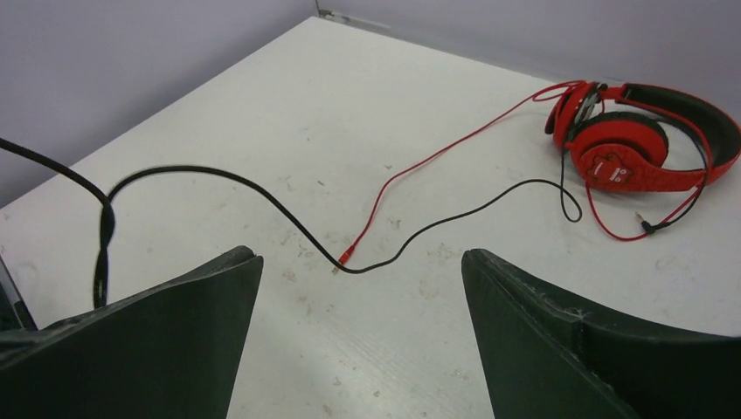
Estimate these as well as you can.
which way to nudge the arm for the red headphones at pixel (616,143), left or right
Right for the red headphones at pixel (616,143).
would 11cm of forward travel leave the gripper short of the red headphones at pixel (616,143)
Yes
